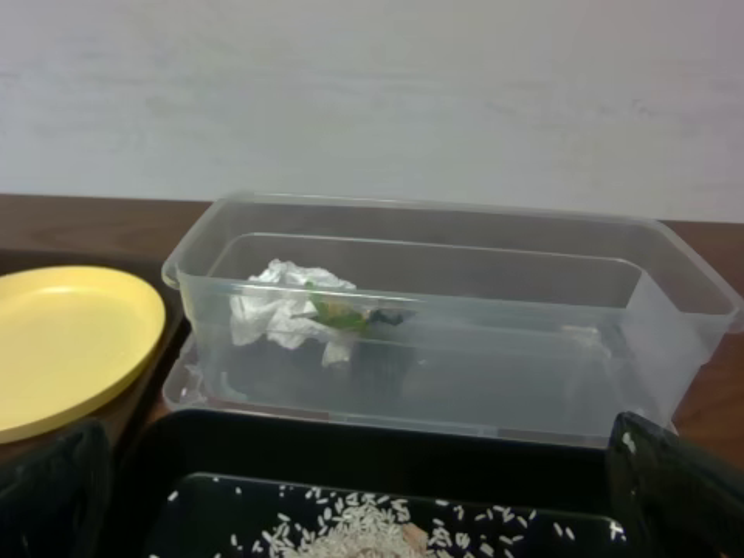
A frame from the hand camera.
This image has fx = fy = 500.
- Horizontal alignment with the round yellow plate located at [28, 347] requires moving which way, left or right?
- Left
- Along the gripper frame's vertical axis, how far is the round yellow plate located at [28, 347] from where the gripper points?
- Down by 12.7 centimeters
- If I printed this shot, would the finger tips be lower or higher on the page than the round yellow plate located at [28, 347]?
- Lower
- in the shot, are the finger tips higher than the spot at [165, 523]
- Yes
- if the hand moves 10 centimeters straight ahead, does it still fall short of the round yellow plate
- Yes
